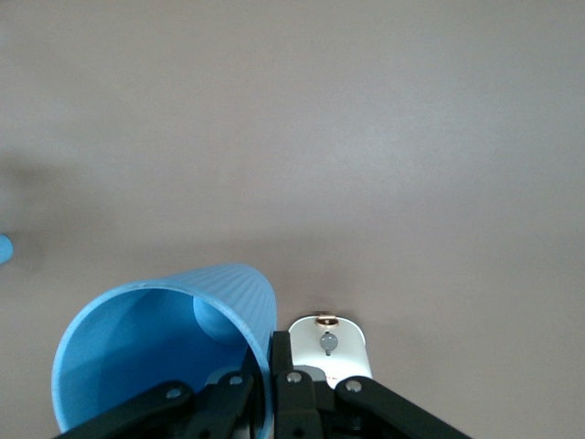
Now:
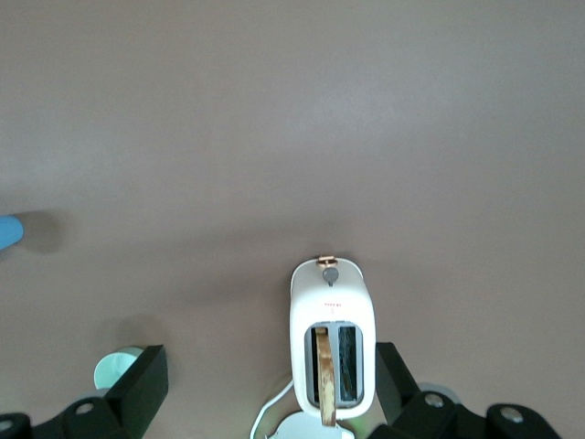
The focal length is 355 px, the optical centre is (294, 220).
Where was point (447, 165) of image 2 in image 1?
[466, 229]
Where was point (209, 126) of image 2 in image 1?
[217, 163]
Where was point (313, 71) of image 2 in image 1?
[331, 117]
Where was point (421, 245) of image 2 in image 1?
[431, 312]
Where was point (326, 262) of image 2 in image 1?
[326, 323]
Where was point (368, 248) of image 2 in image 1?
[373, 309]
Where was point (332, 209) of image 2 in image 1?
[338, 264]
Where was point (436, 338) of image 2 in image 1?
[440, 417]
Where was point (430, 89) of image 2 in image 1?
[455, 147]
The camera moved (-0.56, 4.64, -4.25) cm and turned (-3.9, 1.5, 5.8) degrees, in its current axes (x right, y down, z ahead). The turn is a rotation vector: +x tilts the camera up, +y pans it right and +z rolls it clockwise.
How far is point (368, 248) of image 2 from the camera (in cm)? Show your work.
Match in image 1: (373, 309)
Lens distortion: small
Without the rotation = (373, 309) rotated by (3.9, -1.5, -5.8) degrees = (369, 276)
Parallax in y = 276 - 248 = 28 px
Pixels from centre = 276 - 220 = 56 px
Depth = (focal length * move down - pixels from centre * move ahead) / parallax = (355 * 4.64 - 56 * (-4.25)) / 28 = (1647.2 - (-238)) / 28 = 1885.2 / 28 = 67.3 cm
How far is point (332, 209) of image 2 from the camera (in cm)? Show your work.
Match in image 1: (338, 264)
Lens distortion: small
Without the rotation = (338, 264) rotated by (3.9, -1.5, -5.8) degrees = (331, 235)
Parallax in y = 235 - 209 = 26 px
Pixels from centre = 235 - 220 = 15 px
Depth = (focal length * move down - pixels from centre * move ahead) / parallax = (355 * 4.64 - 15 * (-4.25)) / 26 = (1647.2 - (-63.75)) / 26 = 1710.95 / 26 = 65.8 cm
